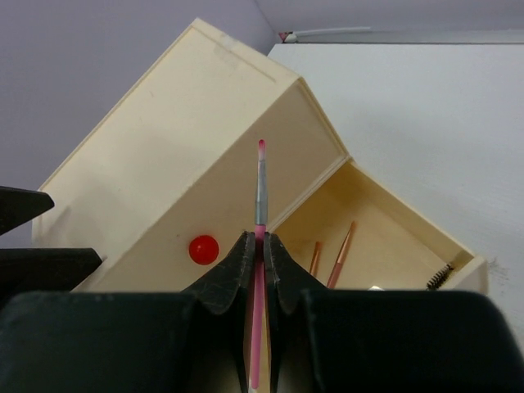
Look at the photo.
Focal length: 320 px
To grasp the red knob near (203, 248), what opening width is needed? In inches, please. Just the number.
Answer:
0.7
Work out which of the box near (164, 164) and the open drawer near (393, 225) is closer to the camera.
Answer:
box
